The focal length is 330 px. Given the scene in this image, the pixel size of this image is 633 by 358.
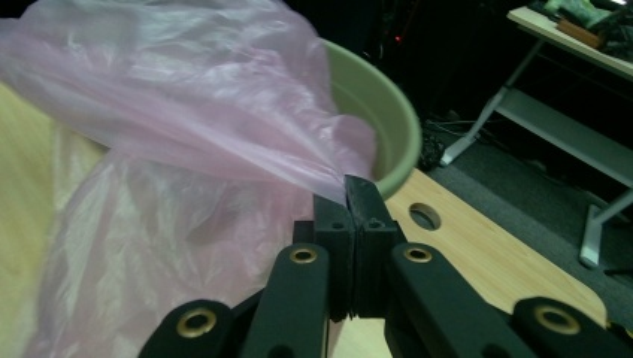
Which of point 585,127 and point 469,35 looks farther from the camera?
point 585,127

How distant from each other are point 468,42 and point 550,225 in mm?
970

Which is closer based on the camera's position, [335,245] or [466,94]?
[335,245]

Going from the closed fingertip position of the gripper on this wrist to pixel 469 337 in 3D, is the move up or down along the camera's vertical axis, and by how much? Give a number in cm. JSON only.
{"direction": "down", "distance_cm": 1.8}

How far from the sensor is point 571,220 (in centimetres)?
164.9

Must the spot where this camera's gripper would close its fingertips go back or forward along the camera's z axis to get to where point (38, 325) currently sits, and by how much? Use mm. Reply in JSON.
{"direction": "forward", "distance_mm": 138}

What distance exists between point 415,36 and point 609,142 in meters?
1.077

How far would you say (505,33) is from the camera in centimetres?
151.9

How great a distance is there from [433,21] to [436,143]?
2.043 ft

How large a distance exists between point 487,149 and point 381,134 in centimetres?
191.4

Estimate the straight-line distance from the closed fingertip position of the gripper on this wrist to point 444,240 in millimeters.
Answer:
371

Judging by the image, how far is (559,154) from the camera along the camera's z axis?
182.9 centimetres

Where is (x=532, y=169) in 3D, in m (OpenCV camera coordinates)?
(1.271, -0.057, 1.894)

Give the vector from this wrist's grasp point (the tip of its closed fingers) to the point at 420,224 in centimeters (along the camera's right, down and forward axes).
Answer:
(13.5, 5.6, 33.4)

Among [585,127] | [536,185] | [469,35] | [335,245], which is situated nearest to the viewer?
[335,245]

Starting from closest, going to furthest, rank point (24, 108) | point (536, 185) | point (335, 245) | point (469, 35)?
point (335, 245), point (24, 108), point (469, 35), point (536, 185)

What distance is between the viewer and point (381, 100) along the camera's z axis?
27.2 centimetres

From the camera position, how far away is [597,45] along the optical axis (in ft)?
3.622

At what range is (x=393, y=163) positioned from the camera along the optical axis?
0.227 metres

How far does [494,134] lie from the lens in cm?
194.9

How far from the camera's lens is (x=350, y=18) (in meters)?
1.503

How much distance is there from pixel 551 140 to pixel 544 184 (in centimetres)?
29.2

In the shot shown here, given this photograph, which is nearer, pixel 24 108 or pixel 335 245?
pixel 335 245

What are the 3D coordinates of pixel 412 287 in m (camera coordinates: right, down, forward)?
(0.018, 0.021, 0.061)

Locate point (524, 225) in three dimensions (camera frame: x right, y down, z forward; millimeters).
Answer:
(991, 223, 1529)

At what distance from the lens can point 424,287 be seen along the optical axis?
0.061 metres

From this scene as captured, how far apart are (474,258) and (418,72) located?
1561 mm
